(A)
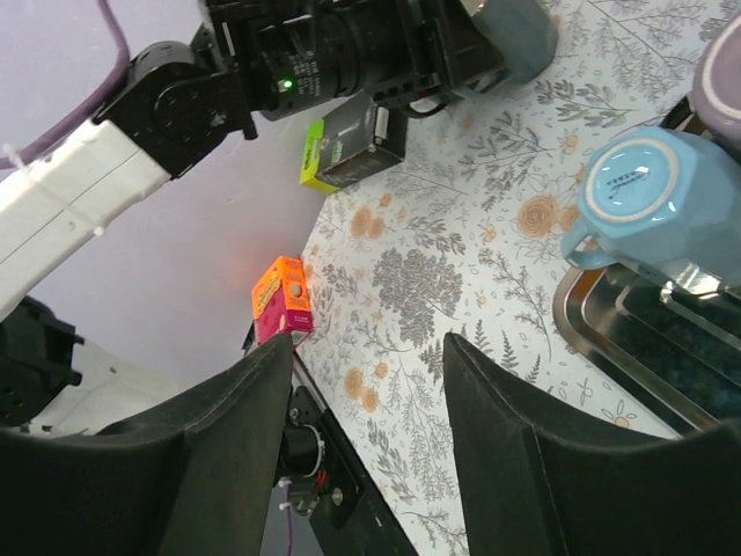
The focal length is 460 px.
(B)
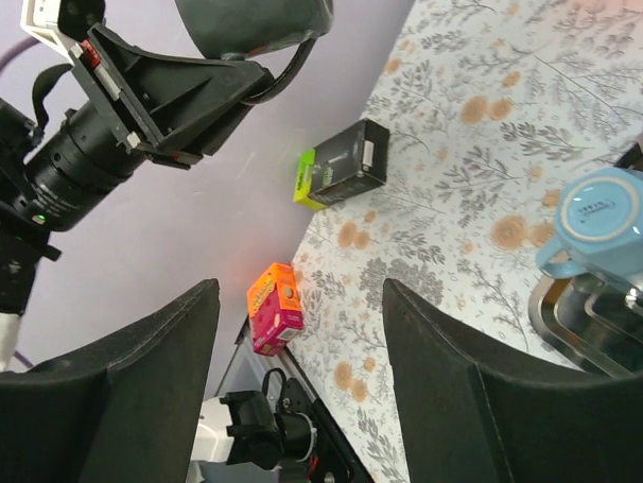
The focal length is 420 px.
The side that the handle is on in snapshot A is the right.
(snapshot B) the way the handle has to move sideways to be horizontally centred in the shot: left.
